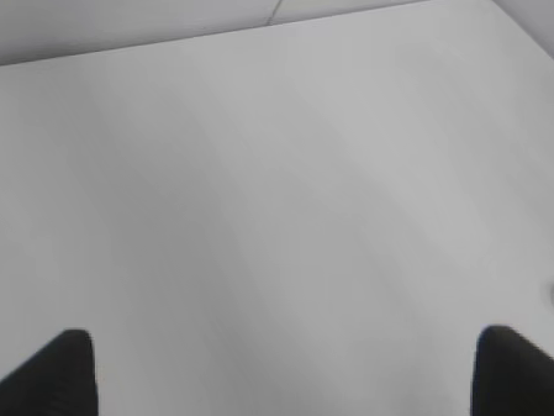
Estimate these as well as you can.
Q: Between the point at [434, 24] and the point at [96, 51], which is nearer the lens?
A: point at [96, 51]
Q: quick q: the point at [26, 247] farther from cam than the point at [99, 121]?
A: Nope
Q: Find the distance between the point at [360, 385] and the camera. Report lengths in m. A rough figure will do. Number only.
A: 0.34
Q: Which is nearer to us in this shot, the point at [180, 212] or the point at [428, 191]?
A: point at [180, 212]
